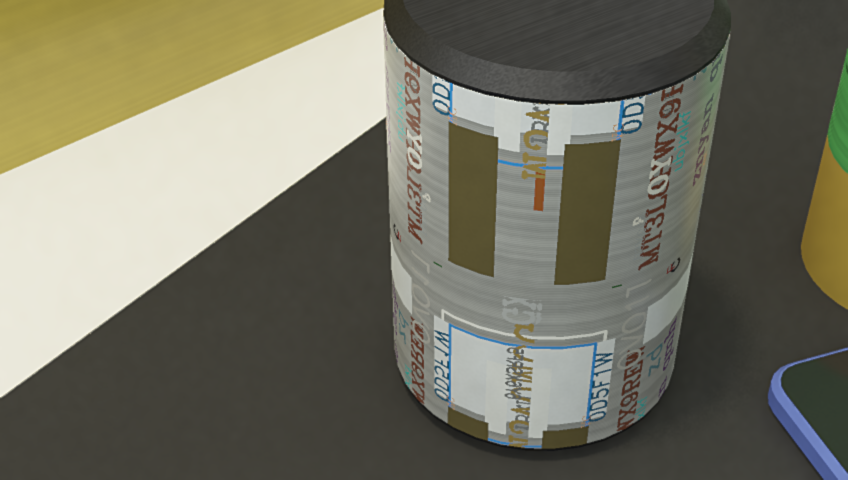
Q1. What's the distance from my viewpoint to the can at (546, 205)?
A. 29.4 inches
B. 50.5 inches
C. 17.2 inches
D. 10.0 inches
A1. D

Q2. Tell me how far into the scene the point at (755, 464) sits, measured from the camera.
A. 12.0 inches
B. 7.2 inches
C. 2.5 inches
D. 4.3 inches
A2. A

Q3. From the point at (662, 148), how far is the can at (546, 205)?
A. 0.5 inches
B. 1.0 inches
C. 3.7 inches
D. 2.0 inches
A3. B

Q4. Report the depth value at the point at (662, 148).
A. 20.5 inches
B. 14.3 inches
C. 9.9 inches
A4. C

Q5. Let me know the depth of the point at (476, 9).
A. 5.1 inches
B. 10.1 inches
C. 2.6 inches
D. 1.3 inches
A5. B

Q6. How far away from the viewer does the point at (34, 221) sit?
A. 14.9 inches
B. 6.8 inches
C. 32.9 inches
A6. A

